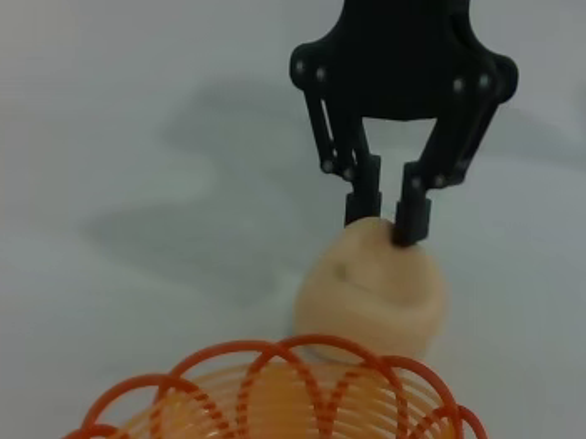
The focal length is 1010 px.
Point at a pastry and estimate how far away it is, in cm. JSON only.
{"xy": [374, 294], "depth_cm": 41.0}
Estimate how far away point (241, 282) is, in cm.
47.3
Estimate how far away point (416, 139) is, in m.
0.583
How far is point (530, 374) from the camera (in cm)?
42.3
